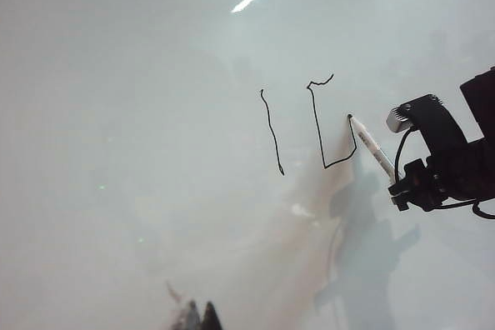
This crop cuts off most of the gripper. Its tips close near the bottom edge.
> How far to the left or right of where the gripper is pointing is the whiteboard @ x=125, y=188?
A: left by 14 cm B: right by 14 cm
A
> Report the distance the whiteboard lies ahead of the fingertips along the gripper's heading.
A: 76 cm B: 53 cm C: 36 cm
C
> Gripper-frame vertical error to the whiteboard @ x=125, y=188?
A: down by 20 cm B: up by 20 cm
A
